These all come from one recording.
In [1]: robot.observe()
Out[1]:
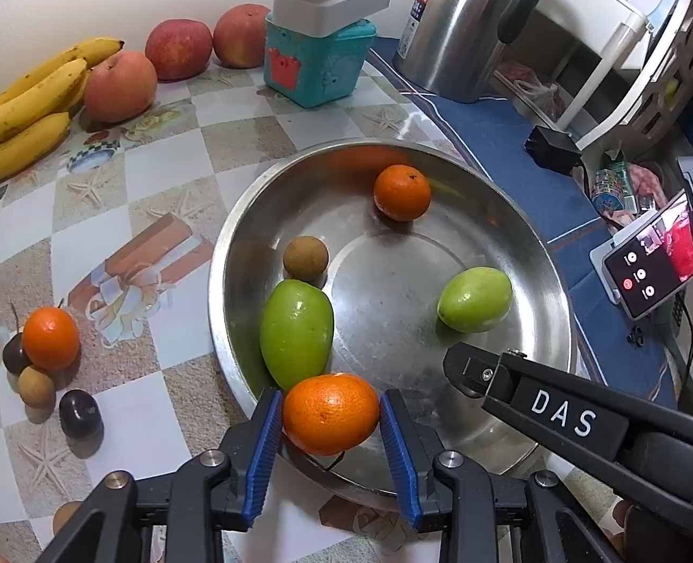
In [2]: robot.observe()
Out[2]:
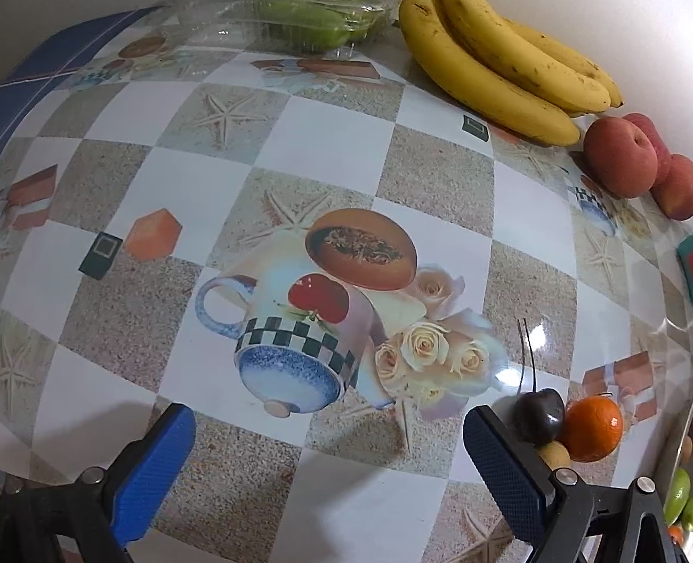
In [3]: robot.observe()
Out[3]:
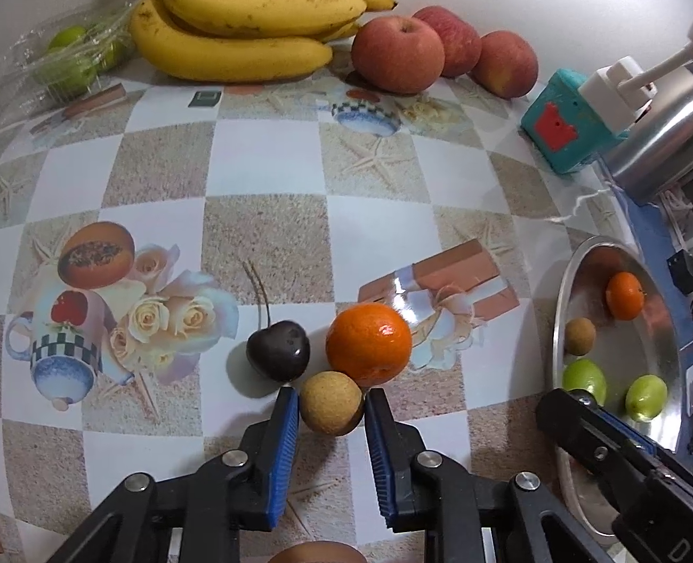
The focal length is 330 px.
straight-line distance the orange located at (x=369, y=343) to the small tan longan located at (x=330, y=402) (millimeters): 27
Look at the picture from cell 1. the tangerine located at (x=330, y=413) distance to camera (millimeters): 105
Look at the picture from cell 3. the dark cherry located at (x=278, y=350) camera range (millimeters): 129
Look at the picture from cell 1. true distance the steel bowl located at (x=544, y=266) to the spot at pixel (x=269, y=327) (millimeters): 199
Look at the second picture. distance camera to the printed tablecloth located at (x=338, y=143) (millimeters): 175
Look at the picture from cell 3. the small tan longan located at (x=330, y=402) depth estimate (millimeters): 114
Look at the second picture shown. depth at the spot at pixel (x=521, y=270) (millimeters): 163
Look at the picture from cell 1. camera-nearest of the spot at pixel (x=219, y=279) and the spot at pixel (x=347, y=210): spot at pixel (x=219, y=279)
